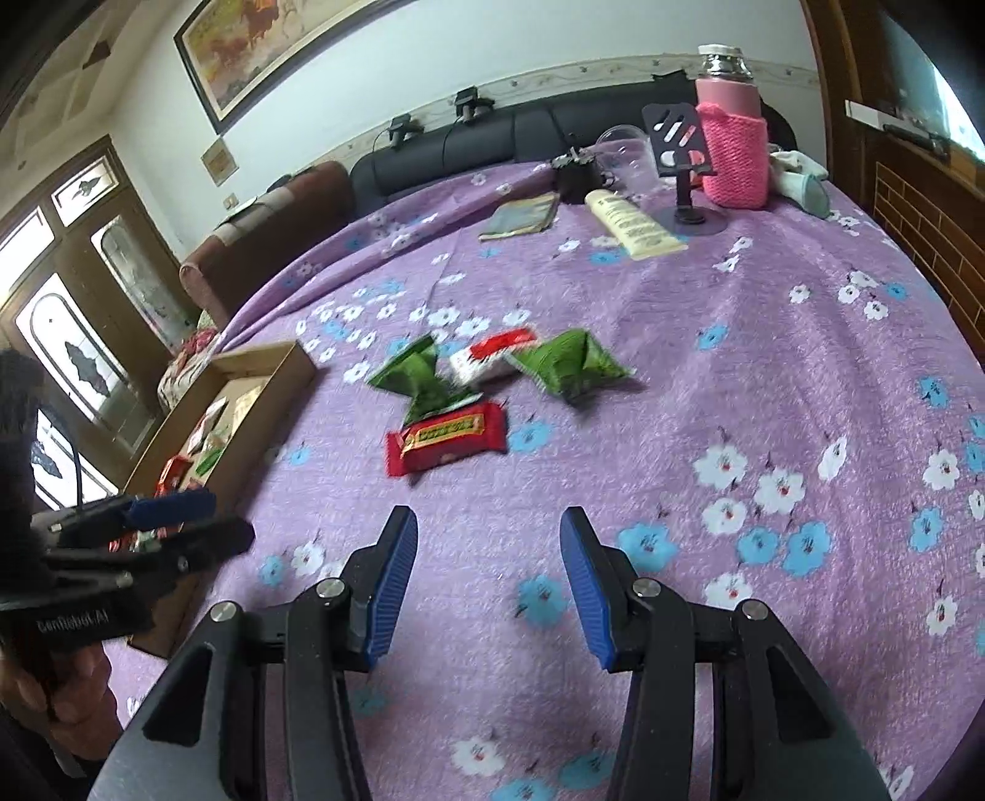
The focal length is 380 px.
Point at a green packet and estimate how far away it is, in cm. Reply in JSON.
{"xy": [569, 365], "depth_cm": 18.7}
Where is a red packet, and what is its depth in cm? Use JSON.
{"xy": [463, 432], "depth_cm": 19.7}
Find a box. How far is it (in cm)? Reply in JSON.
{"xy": [282, 368], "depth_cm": 28.3}
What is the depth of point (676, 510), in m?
0.15
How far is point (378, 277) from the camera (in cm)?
42.8
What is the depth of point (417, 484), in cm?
20.3
